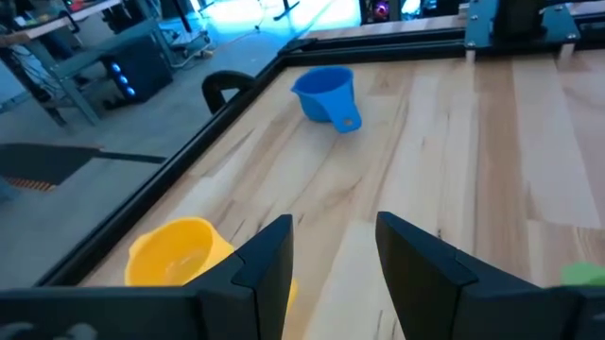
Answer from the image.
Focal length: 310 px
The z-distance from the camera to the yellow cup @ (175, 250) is 268 mm.
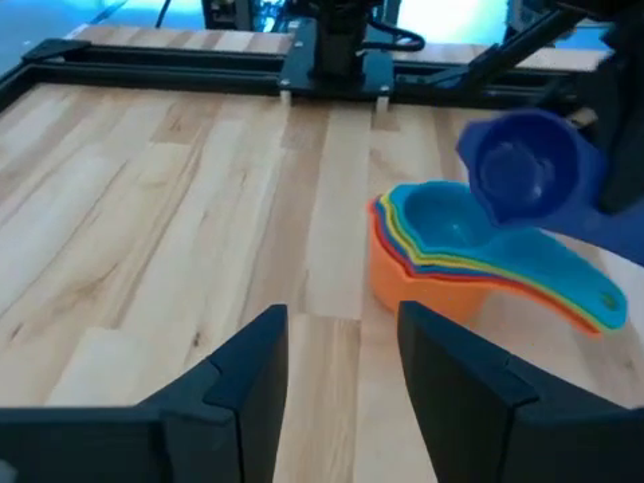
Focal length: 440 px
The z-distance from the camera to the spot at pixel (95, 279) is 305 mm.
